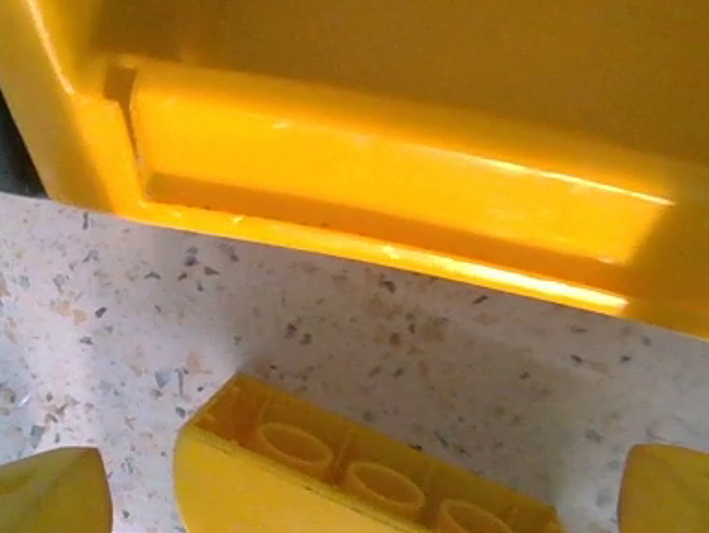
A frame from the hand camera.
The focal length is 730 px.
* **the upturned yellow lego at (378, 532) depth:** 10 cm
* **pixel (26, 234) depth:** 14 cm
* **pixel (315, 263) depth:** 13 cm
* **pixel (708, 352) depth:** 13 cm
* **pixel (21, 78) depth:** 8 cm
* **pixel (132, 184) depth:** 9 cm
